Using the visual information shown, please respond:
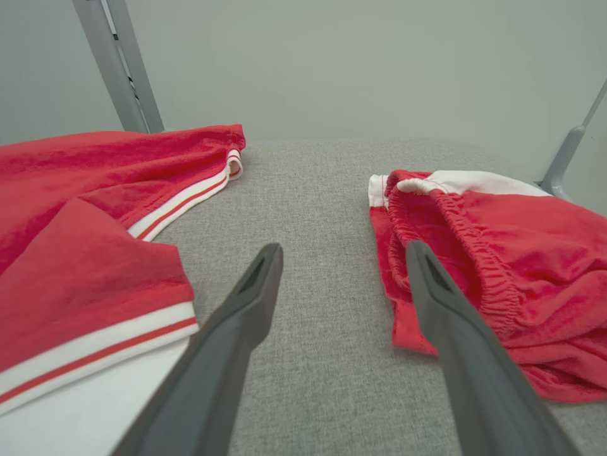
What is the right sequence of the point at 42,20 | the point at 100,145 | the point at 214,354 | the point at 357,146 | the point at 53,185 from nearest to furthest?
the point at 214,354 → the point at 53,185 → the point at 100,145 → the point at 357,146 → the point at 42,20

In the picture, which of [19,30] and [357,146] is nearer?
[357,146]

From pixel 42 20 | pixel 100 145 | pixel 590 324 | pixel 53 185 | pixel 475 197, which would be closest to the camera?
pixel 590 324

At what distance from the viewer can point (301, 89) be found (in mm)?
609

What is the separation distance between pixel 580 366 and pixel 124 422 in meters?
0.204

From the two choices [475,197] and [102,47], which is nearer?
[475,197]

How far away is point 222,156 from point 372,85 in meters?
0.447

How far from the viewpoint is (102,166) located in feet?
0.888

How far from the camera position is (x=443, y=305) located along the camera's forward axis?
0.253 ft

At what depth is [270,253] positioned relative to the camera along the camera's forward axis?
10.2 cm

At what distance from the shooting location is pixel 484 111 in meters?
0.655

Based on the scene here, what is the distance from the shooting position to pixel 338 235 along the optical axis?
0.220m

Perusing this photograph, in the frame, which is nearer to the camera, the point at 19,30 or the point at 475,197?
the point at 475,197

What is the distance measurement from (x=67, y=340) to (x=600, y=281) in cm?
25.7

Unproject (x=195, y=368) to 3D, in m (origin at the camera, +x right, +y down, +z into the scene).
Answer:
(-0.022, 0.029, 0.066)

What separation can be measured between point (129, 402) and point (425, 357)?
0.455 ft

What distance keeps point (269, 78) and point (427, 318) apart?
1.979 feet

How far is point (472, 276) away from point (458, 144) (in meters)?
0.272

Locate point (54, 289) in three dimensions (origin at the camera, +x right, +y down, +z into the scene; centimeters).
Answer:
(-11.0, 2.7, 14.4)

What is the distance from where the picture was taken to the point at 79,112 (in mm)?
599

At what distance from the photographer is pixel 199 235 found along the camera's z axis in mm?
221

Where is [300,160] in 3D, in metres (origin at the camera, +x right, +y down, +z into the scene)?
(-0.002, -0.067, 0.311)

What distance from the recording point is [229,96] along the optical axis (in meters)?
0.611
